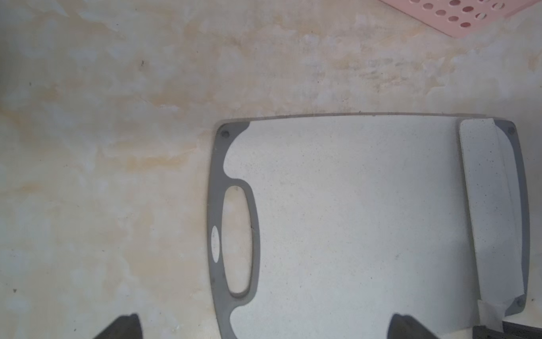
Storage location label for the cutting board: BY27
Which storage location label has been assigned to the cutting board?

The cutting board has been assigned the storage location label BY27.

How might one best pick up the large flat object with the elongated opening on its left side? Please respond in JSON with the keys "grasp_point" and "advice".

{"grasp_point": "the handle on the left side", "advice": "Clear any loose items from the surface first, then grip the handle firmly and keep the object level while lifting."}

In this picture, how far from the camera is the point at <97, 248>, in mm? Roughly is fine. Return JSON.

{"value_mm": 204}

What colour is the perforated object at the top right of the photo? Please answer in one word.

Pink

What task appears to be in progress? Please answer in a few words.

Work at a cutting board; exact task unclear.

